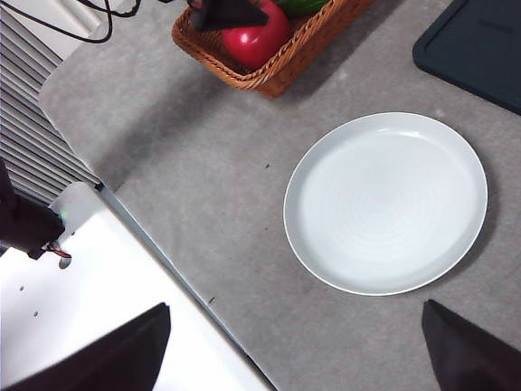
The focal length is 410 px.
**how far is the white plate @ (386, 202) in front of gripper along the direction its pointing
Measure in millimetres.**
263

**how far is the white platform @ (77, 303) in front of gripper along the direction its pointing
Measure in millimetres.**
309

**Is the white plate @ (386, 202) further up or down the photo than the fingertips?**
up

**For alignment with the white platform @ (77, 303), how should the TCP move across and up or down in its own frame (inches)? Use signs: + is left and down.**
(10.2, 7.8)

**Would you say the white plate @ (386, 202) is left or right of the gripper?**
right

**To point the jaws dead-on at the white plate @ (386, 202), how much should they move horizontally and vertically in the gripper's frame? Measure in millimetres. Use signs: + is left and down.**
(-86, 56)

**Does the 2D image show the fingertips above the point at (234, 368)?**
yes

